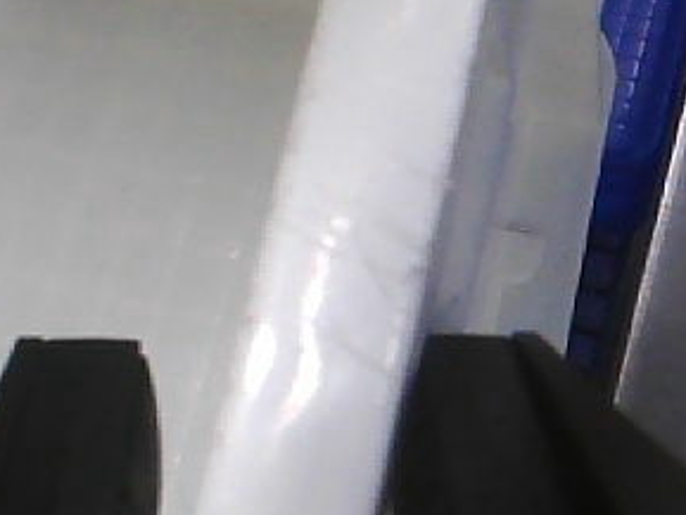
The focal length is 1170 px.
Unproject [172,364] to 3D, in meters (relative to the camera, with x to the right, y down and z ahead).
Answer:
(-0.050, 0.031, 0.346)

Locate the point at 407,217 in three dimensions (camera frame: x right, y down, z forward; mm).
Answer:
(6, -4, 114)

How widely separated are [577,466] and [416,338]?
0.072 ft

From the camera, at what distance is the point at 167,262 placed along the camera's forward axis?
1.149 feet

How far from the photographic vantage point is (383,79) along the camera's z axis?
0.117 meters

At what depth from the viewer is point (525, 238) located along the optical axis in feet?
0.747

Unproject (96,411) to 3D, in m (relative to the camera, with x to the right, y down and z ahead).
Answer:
(-0.021, 0.013, 0.101)

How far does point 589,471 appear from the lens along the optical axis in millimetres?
93

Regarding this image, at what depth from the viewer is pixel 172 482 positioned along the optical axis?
337 mm

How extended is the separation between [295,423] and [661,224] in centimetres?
33.0

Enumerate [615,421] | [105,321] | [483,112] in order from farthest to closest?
1. [105,321]
2. [483,112]
3. [615,421]

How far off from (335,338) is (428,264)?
0.011 metres

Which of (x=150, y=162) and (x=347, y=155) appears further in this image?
(x=150, y=162)

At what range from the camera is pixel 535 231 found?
0.245 m

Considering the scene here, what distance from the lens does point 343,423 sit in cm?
10.9

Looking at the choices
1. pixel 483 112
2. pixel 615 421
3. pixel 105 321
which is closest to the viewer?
pixel 615 421

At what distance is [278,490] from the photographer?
0.106m

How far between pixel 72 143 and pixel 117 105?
0.018m

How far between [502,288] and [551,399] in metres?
0.076

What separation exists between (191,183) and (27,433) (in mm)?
259

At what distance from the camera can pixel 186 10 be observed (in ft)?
1.183

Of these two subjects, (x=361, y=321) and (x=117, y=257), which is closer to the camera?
(x=361, y=321)
